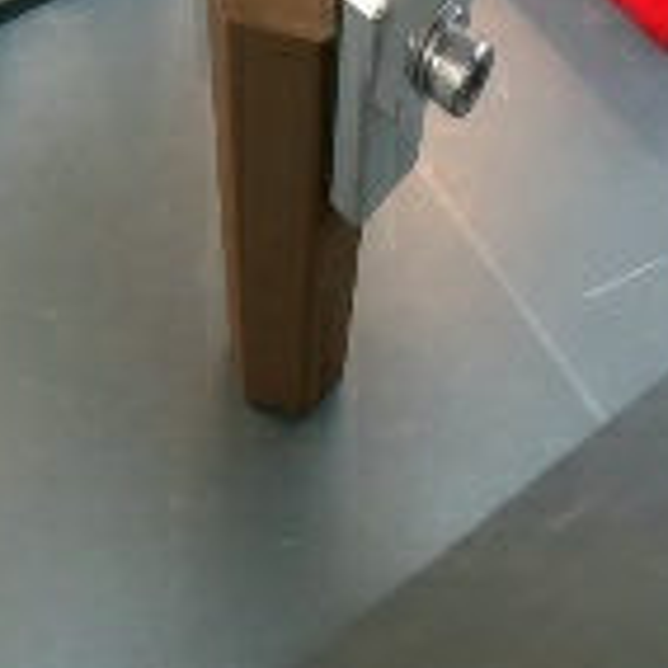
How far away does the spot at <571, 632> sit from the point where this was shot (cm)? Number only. 14.0
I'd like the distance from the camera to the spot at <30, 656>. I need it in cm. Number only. 17.0
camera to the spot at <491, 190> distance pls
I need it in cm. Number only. 23.4
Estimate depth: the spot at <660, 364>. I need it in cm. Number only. 21.1
